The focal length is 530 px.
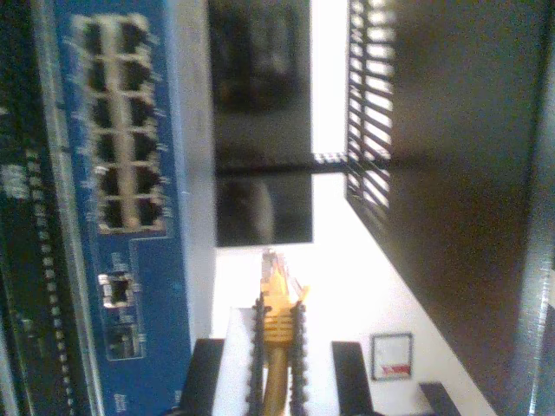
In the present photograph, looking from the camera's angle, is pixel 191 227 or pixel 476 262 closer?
pixel 191 227

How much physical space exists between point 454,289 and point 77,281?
0.22 meters

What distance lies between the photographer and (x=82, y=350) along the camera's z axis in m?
0.23

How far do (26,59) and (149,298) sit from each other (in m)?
0.11

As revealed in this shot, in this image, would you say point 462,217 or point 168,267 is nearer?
point 168,267

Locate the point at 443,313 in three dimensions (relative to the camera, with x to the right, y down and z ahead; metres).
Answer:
(0.104, 0.070, 0.346)

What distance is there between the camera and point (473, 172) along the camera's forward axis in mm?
297

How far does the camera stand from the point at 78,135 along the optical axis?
0.686 ft

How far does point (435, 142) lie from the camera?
1.158ft

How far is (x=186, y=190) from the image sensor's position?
0.23m

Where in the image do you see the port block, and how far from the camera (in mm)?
[122,130], 212 mm

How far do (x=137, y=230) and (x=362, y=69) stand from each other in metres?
0.39

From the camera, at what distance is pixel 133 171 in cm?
21.7

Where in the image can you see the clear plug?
[276,271]

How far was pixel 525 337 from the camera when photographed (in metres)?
0.26

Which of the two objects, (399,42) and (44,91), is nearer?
(44,91)

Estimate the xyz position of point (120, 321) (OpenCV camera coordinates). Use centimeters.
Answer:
(-7.2, 5.1, 23.4)

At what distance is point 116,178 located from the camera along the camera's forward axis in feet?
0.72

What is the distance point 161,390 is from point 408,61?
295 mm
